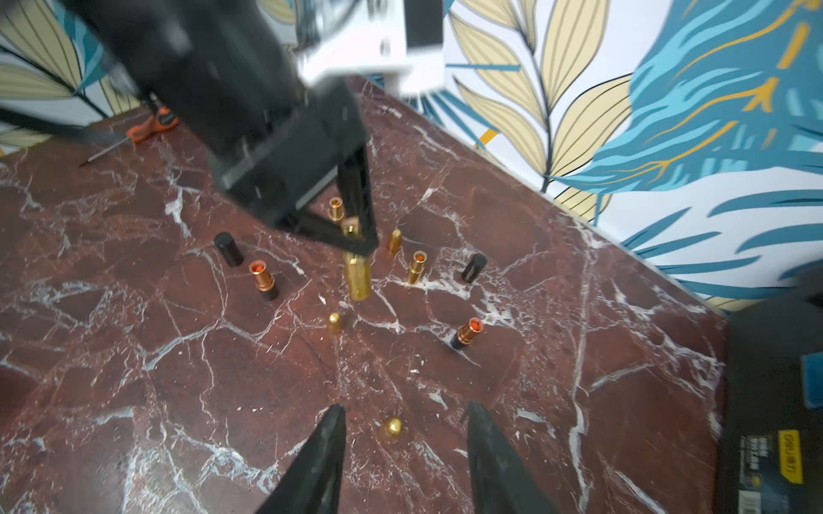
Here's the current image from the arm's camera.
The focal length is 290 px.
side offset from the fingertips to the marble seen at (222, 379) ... left 20 centimetres
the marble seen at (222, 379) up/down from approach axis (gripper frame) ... down 17 centimetres
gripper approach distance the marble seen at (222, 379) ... 16 centimetres
